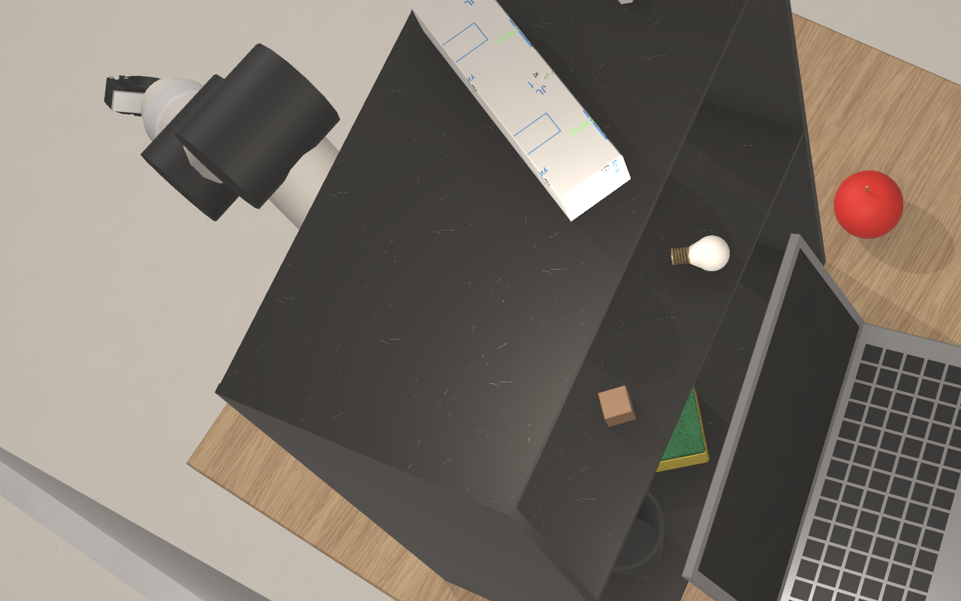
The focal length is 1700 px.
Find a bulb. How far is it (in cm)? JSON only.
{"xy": [703, 254], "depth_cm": 130.6}
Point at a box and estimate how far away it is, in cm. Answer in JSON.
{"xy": [525, 101], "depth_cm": 105.6}
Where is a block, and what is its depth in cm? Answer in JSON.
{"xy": [616, 406], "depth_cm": 128.3}
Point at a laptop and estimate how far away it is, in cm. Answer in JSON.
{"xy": [835, 459], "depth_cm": 153.1}
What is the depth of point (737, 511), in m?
1.40
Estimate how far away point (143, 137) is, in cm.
293.4
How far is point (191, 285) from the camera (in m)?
2.81
